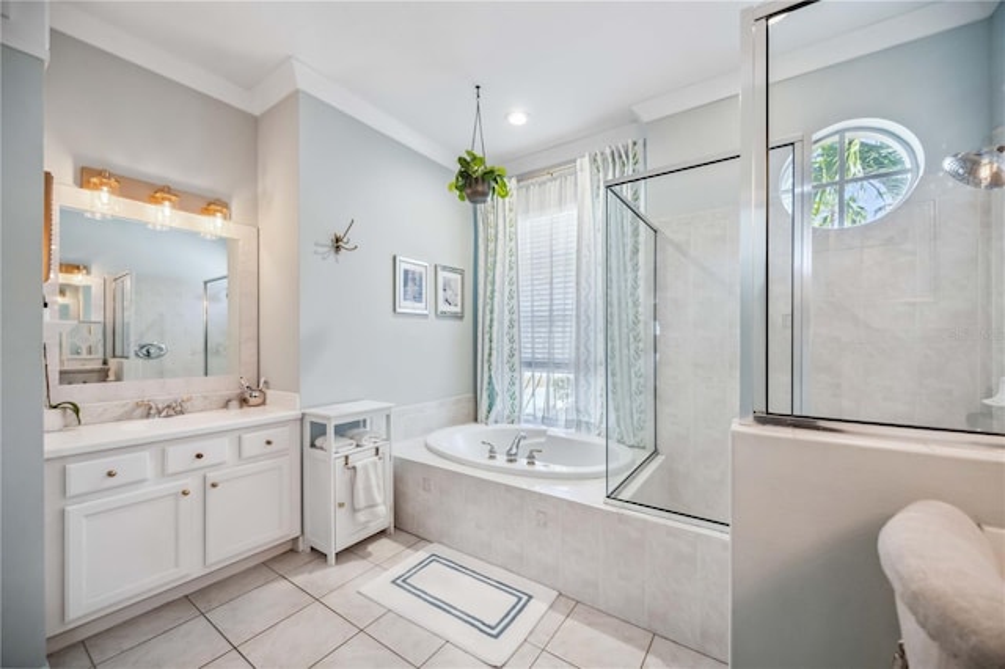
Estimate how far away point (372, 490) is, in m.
2.387
